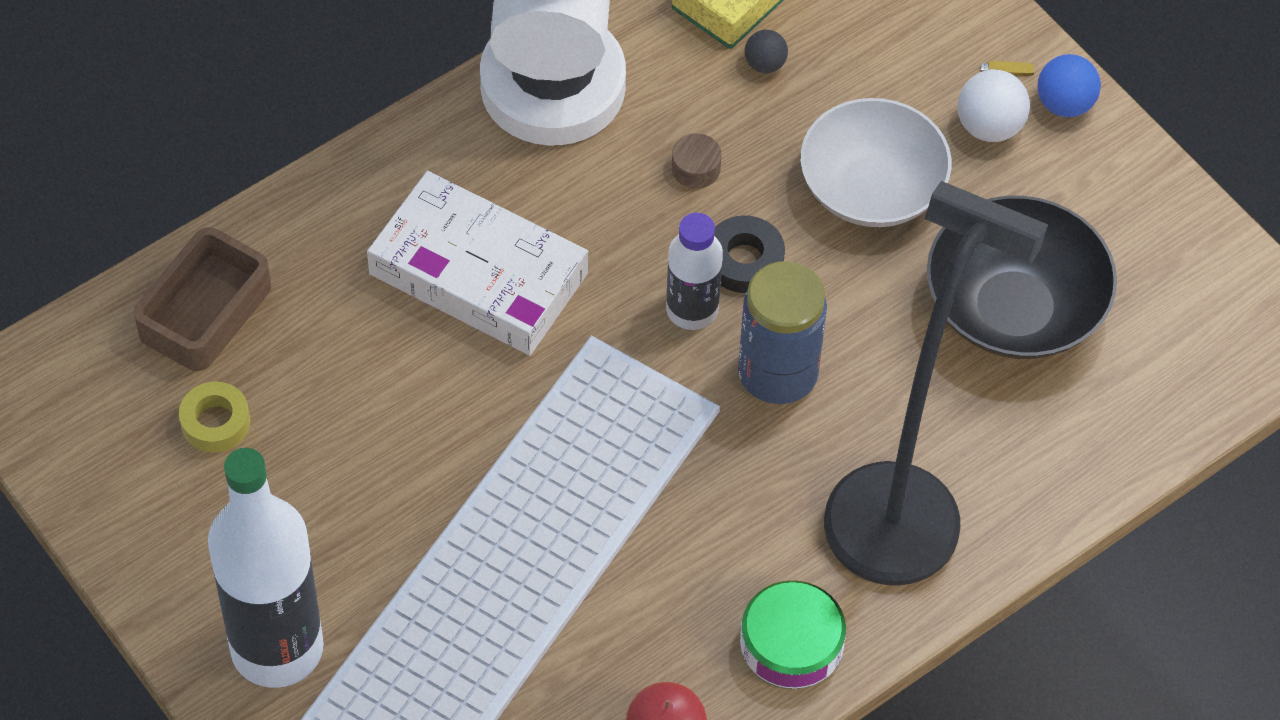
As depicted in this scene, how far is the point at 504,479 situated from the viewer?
2693 millimetres

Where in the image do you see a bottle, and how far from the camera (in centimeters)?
(694, 273), 271.3 centimeters

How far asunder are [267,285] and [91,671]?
2.486ft

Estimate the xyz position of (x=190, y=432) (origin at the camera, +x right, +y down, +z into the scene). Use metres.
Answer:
(-0.379, 0.061, 2.705)

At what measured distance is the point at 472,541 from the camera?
266.2 cm

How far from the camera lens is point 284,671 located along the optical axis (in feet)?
8.474

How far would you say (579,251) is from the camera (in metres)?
2.783

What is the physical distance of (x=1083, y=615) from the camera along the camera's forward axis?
11.285 feet

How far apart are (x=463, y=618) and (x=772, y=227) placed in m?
0.464

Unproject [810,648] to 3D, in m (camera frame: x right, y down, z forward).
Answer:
(0.138, 0.233, 2.593)

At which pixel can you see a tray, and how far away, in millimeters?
[202,299], 2793 millimeters

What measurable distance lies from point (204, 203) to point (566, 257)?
1018mm

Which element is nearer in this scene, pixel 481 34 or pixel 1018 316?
pixel 1018 316

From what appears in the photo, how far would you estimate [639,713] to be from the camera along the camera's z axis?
2.541m

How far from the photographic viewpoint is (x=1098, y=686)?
11.143 ft

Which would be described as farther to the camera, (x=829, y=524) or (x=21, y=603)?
(x=21, y=603)

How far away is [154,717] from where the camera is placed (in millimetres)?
3359

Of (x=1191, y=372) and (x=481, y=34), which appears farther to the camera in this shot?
(x=481, y=34)

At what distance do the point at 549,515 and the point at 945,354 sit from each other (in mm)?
381
